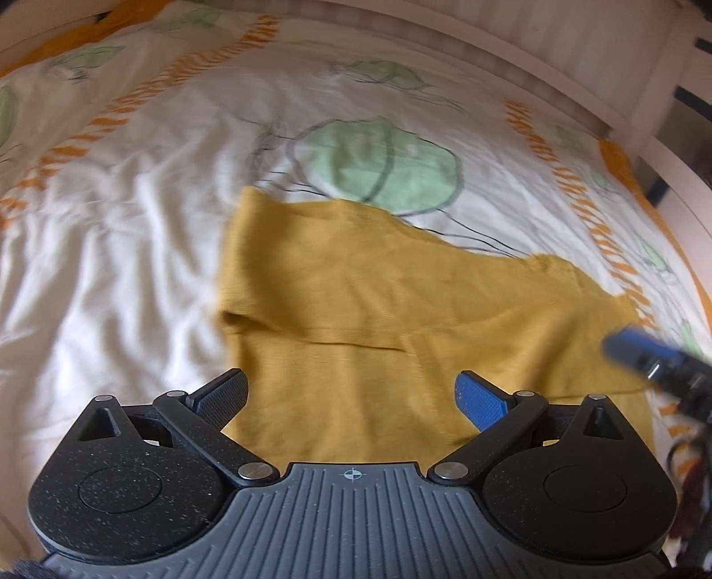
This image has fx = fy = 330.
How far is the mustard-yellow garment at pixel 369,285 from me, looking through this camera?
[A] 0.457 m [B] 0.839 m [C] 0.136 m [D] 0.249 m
D
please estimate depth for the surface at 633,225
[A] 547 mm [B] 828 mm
A
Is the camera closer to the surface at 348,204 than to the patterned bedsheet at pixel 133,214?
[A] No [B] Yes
A
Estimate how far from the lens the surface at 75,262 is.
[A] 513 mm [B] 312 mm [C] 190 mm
C
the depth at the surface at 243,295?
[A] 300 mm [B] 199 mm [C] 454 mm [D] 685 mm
B
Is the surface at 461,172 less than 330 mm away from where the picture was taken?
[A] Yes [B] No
B
